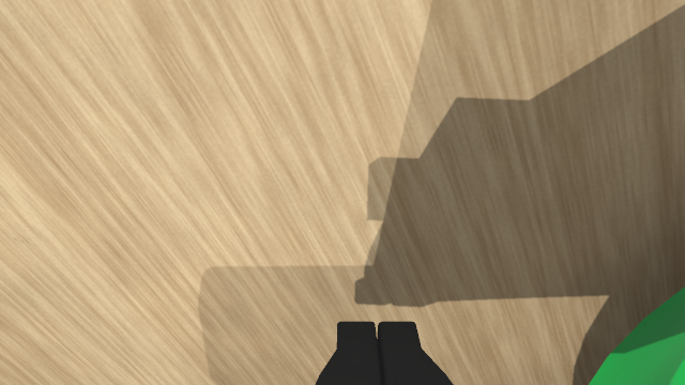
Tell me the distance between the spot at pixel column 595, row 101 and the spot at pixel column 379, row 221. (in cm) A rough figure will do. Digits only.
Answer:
5
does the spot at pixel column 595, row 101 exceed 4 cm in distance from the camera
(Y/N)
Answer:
Y
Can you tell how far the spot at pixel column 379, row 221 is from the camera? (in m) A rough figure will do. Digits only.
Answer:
0.10
